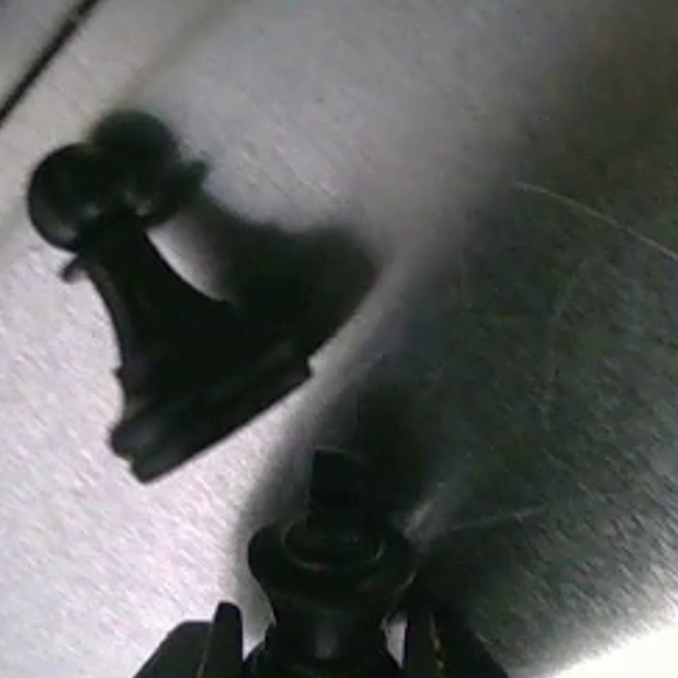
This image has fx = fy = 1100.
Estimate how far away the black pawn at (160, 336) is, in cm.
8.5
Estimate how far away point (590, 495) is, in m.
0.09
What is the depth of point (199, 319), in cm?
8.5
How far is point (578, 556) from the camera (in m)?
0.09
